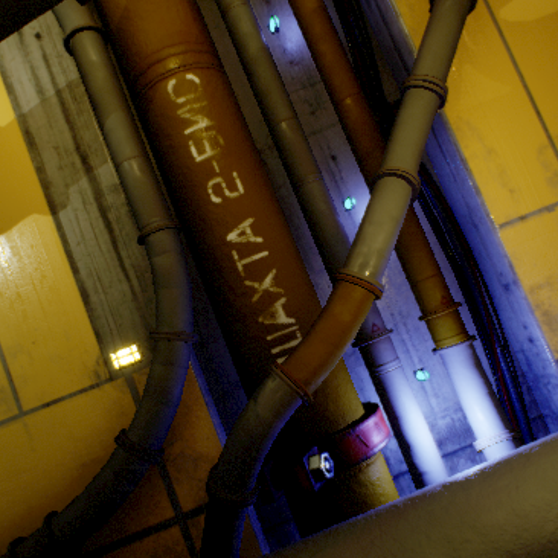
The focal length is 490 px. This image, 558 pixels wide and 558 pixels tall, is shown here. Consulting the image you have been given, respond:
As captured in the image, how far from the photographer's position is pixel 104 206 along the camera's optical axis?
3.54 m

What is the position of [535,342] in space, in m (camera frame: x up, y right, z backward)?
(-0.48, 1.89, -3.67)

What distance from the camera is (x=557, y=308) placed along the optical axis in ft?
11.9

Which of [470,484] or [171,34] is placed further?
[171,34]

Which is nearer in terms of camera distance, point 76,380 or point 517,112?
point 76,380

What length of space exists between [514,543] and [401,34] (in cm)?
354

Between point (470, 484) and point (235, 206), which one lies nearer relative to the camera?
point (470, 484)

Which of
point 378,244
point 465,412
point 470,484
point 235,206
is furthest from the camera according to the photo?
point 465,412

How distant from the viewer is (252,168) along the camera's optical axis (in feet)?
11.4

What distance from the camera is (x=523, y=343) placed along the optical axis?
3.84m

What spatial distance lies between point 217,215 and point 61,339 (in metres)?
1.41

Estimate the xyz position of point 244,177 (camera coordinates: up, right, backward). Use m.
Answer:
(0.69, -0.24, -3.39)

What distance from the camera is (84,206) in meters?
3.53

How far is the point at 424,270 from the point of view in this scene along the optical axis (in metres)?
3.64

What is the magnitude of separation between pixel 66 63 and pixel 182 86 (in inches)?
39.6

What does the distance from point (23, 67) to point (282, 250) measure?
7.89 ft

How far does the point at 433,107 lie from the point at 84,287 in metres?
2.72

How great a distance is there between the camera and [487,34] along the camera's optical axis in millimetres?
3901

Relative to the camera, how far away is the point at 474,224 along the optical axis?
3894 millimetres

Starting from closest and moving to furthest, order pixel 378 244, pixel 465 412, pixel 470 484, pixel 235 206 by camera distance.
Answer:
pixel 470 484 < pixel 378 244 < pixel 235 206 < pixel 465 412

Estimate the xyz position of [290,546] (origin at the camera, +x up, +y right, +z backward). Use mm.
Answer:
(-1396, 55, -2479)

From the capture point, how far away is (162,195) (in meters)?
3.38

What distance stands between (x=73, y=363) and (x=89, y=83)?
77.4 inches
